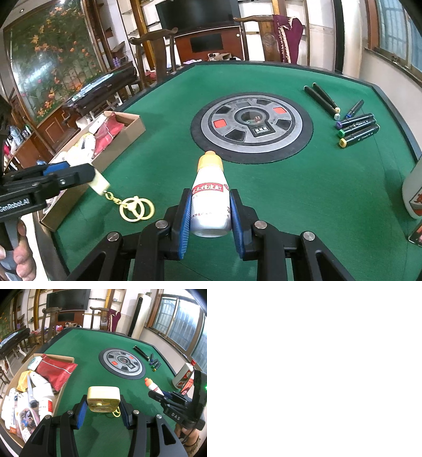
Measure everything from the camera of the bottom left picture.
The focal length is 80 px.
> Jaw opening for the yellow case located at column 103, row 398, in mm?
44 mm or so.
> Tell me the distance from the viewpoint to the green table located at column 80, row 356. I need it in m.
About 0.324 m from the camera.
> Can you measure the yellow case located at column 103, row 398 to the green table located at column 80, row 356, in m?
Around 0.273 m, point to point.
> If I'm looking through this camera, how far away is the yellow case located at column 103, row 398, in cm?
Close to 9.7 cm.
